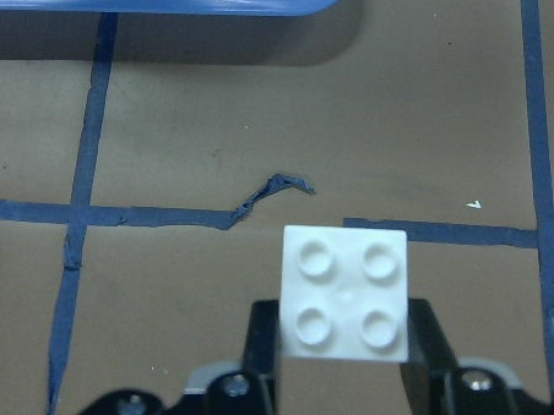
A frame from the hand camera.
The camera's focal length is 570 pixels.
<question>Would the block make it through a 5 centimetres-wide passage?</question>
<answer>Yes</answer>
